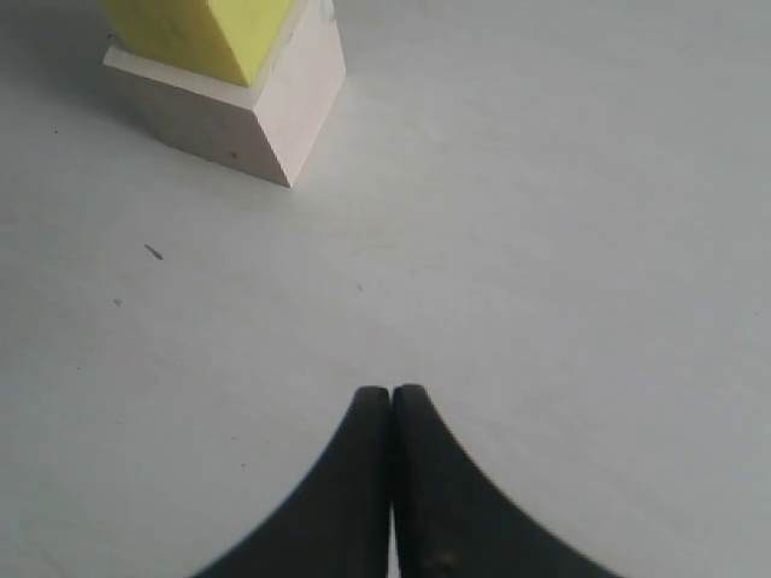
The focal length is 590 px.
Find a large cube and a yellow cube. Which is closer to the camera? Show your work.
Large cube: pixel (258, 129), depth ≈ 27.9 cm
Yellow cube: pixel (218, 39), depth ≈ 23.7 cm
Compare the depths: 23.7 < 27.9
Closer: yellow cube
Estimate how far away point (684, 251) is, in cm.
31.2
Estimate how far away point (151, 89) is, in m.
0.28
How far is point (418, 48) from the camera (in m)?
0.36
